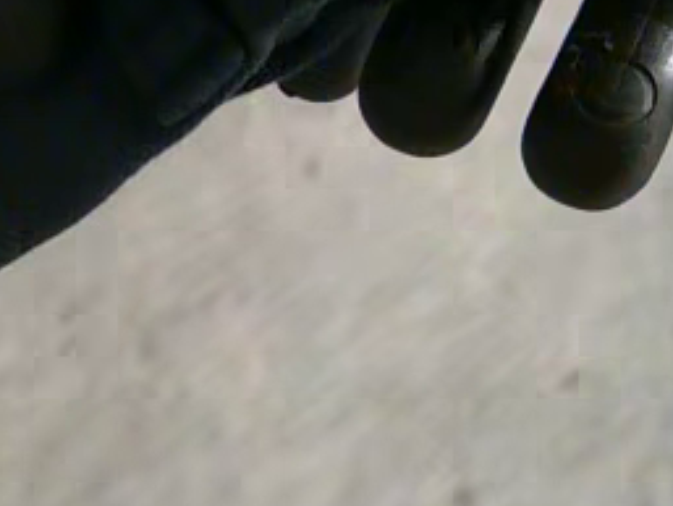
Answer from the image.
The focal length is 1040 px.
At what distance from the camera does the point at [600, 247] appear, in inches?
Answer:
The camera is 30.4 inches from the point at [600, 247].
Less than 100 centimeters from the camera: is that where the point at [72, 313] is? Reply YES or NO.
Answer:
YES.
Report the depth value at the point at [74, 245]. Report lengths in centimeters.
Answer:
Looks like 55.7 centimeters.
